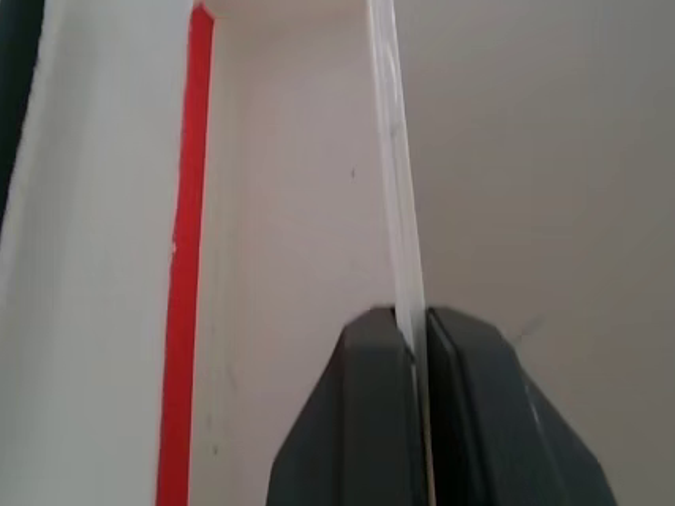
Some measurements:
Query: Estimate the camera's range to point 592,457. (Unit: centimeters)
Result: Roughly 6.3 cm from the viewpoint.
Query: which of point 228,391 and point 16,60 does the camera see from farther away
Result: Point 16,60 sits farther back.
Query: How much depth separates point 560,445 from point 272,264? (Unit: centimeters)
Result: That's about 6.9 cm.
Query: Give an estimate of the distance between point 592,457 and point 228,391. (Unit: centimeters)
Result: Approximately 7.4 cm.
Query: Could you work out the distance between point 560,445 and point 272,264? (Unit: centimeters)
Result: Looks like 8.0 cm.
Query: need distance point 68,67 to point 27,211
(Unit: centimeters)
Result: About 4.0 cm apart.
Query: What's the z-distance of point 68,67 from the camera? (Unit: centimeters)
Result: About 15.3 cm.
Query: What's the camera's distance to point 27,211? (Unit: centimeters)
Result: Roughly 13.6 cm.
